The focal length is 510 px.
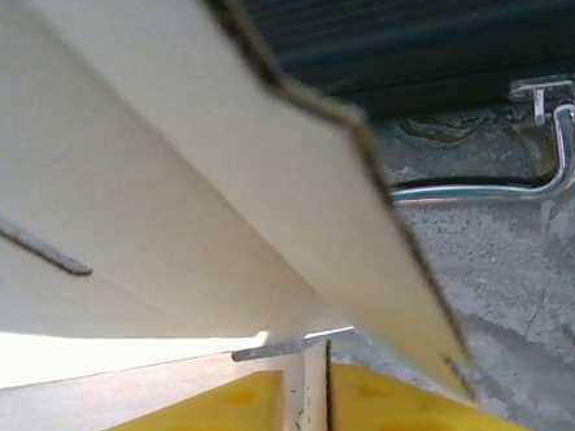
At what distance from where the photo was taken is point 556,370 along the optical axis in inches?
7.04

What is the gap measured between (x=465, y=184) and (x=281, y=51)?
90 millimetres

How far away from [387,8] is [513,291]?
0.377 feet

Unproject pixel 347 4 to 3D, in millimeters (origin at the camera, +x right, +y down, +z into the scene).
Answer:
(22, -77, 181)

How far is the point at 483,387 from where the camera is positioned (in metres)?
0.190

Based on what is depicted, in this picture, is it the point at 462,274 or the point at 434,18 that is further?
the point at 462,274

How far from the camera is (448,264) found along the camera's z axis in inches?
8.13

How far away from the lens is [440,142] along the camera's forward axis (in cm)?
21.9

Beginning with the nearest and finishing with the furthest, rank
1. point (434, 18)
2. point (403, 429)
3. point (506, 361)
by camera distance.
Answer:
point (403, 429) → point (434, 18) → point (506, 361)

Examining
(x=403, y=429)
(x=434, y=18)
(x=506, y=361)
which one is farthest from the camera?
(x=506, y=361)

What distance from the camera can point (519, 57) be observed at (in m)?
0.161

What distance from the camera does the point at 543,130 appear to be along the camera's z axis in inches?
7.80

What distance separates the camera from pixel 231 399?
0.261 feet

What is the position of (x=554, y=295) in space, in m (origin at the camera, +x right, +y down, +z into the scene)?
(0.099, 0.029, 0.184)

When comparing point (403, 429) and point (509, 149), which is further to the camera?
point (509, 149)

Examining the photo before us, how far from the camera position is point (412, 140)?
0.742ft

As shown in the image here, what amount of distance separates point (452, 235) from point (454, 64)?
0.072 meters

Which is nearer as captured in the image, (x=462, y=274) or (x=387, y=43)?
(x=387, y=43)

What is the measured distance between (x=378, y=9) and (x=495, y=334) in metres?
0.128

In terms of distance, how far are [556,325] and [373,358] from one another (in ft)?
0.238

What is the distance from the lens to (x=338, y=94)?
196 mm

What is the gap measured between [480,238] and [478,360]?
1.87 inches

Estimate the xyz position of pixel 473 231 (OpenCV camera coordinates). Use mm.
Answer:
(75, 7, 204)
